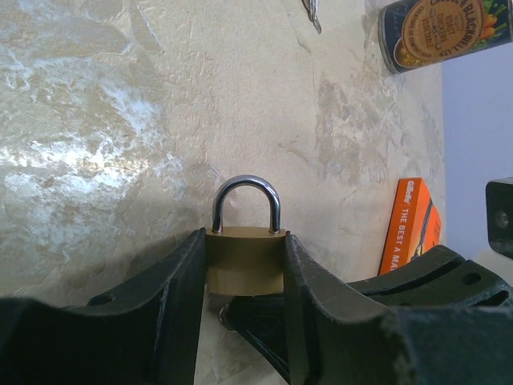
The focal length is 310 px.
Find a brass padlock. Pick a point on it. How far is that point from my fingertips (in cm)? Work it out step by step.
Where the fingertips would meet: at (244, 246), depth ≈ 14.8 cm
Brass padlock: at (244, 256), depth ≈ 13.8 cm
Forward = object depth - fingertip depth = 13.8 - 14.8 = -1.0 cm
Right of the fingertips ≈ 0.1 cm
Down from the fingertips ≈ 0.3 cm
Distance = √(forward² + right² + down²) = √((-1.0)² + 0.1² + 0.3²) = 1.0 cm
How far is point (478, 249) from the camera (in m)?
0.523
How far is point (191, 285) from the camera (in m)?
0.125
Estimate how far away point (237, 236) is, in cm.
13.9
